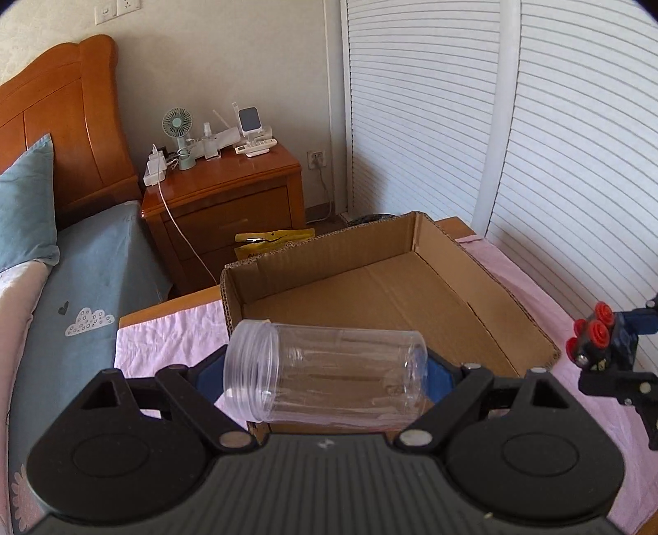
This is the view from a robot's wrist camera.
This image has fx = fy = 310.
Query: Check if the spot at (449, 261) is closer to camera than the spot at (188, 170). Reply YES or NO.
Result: YES
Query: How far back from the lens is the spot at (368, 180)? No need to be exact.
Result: 1.19 metres
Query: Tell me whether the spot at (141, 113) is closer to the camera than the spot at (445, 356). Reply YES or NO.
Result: NO
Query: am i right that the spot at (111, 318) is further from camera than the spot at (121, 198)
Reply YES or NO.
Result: NO
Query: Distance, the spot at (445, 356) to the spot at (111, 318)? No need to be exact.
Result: 0.56 metres
